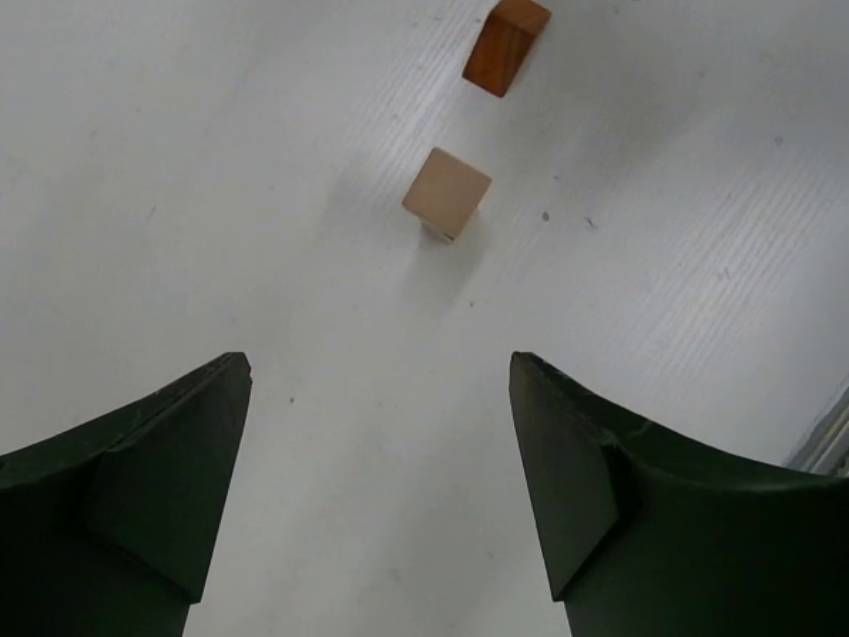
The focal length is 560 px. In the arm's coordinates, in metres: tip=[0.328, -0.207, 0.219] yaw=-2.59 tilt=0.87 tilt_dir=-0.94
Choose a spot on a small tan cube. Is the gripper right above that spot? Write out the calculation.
Small tan cube: at (448, 188)
Going straight down, the gripper lands at: (420, 321)
Error right in the image ≈ 0.020 m
Error up in the image ≈ 0.064 m
Image right, in the arm's axes = (cos(yaw), sin(yaw)) = (cos(-2.59), sin(-2.59)) = (-0.852, -0.524)
Image up, in the arm's axes = (-sin(yaw), cos(yaw)) = (0.524, -0.852)
Move = error right × image right + error up × image up = 0.020 × (-0.852, -0.524) + 0.064 × (0.524, -0.852) = (0.016, -0.065) m
Target = tip + move = (0.328, -0.207) + (0.016, -0.065) = (0.344, -0.272) m
Length of the move = √(0.016² + (-0.065)²) = 0.067 m
Lined up (within 0.02 m)? 0.067 ≥ 0.02, so no
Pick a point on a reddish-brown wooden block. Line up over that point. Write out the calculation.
Reddish-brown wooden block: at (512, 27)
Going straight down, the gripper lands at: (420, 321)
Error right in the image ≈ 0.056 m
Error up in the image ≈ 0.167 m
Image right, in the arm's axes = (cos(yaw), sin(yaw)) = (cos(-2.59), sin(-2.59)) = (-0.852, -0.524)
Image up, in the arm's axes = (-sin(yaw), cos(yaw)) = (0.524, -0.852)
Move = error right × image right + error up × image up = 0.056 × (-0.852, -0.524) + 0.167 × (0.524, -0.852) = (0.040, -0.172) m
Target = tip + move = (0.328, -0.207) + (0.040, -0.172) = (0.368, -0.379) m
Length of the move = √(0.040² + (-0.172)²) = 0.177 m
Already lined up (within 0.02 m)? 0.177 ≥ 0.02, so no
